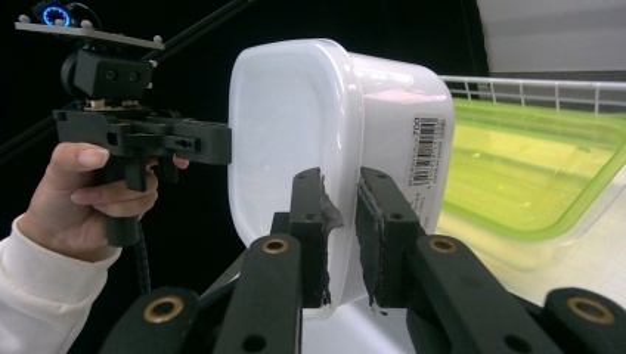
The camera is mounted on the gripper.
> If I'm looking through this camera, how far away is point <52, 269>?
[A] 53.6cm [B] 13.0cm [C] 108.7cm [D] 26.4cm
D
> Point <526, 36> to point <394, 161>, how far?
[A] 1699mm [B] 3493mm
A
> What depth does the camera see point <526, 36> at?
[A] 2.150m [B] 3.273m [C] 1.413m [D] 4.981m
C
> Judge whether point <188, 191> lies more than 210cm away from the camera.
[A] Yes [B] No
B
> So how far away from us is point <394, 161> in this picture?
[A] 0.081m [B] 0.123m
B
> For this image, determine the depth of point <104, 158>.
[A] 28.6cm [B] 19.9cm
B
